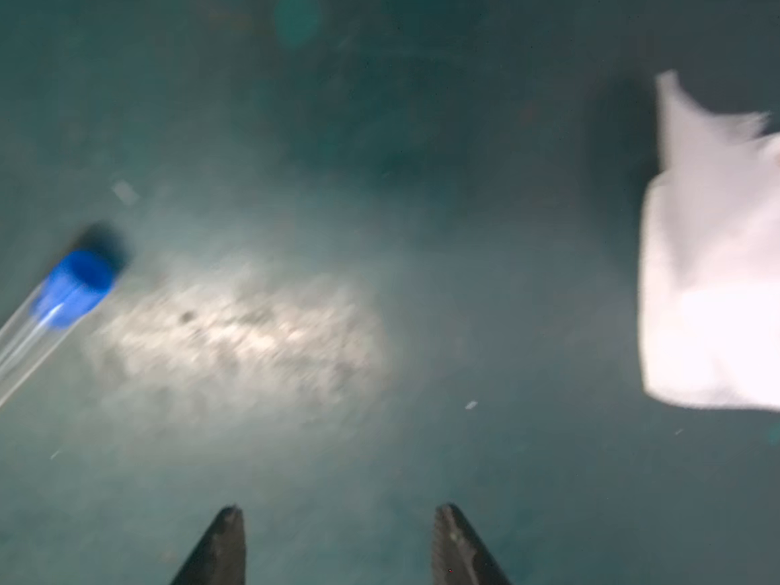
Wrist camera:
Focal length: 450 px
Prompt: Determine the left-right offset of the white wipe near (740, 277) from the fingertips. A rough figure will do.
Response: 5 in to the right

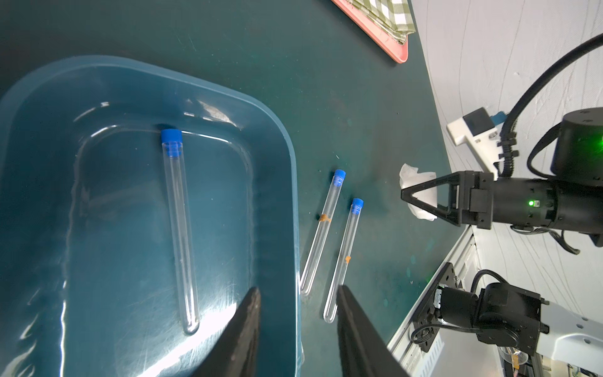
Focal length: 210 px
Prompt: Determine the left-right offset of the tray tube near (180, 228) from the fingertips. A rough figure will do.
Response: 4 in to the left

